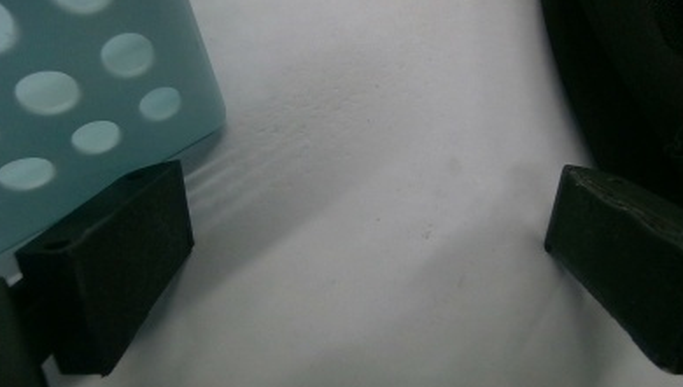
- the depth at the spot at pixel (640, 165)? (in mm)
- 93 millimetres
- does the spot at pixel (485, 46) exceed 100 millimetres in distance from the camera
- Yes
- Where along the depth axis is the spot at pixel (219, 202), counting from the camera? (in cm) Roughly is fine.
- 10 centimetres
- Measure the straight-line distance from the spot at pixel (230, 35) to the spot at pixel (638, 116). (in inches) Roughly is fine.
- 5 inches
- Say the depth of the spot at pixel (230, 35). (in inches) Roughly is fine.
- 5 inches
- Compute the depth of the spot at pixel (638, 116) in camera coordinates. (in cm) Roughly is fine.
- 10 centimetres
